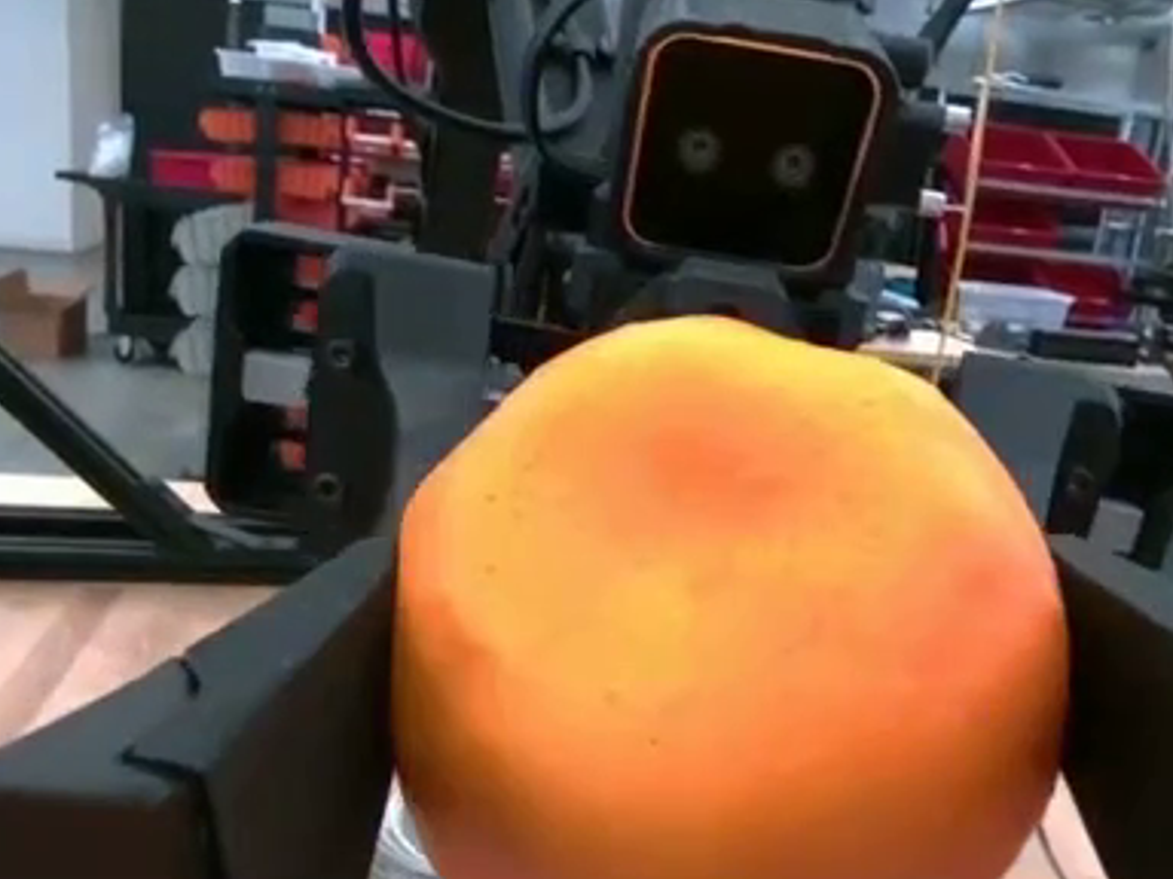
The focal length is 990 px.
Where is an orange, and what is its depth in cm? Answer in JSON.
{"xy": [728, 624], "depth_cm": 8.1}
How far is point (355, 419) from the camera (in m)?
0.169
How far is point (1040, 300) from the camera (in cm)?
238.0
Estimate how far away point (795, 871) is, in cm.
7.6
